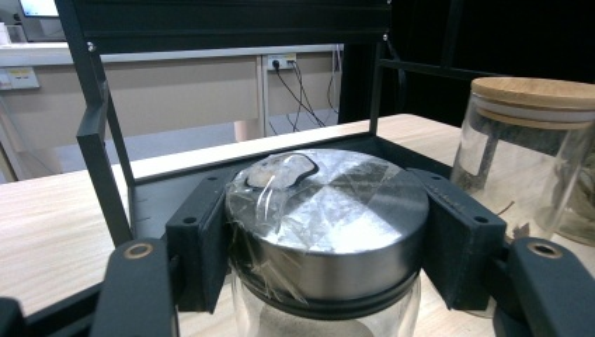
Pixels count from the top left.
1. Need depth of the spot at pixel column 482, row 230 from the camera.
0.064 meters
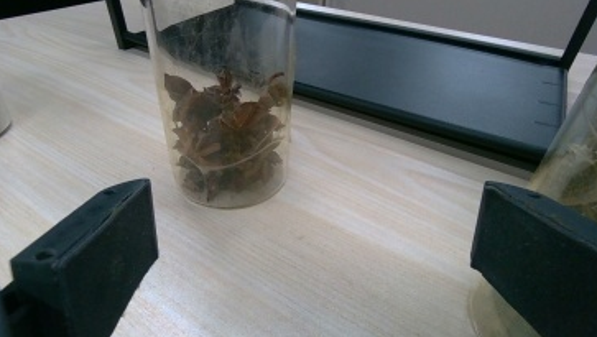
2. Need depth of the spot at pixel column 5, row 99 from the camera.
0.264 meters
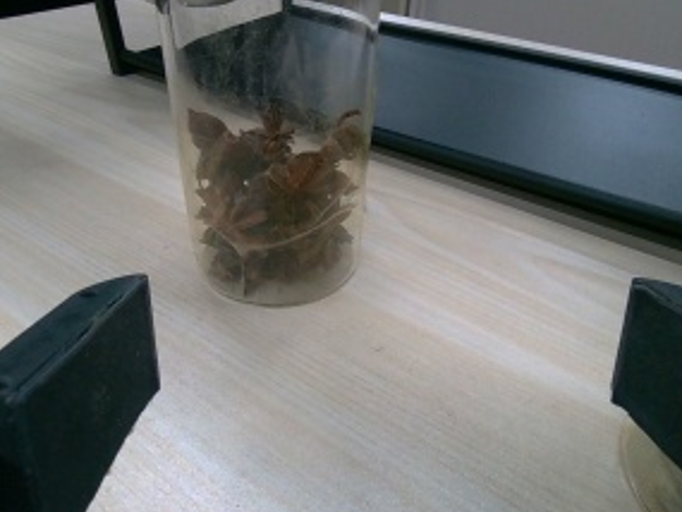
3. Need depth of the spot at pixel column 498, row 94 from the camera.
0.344 meters
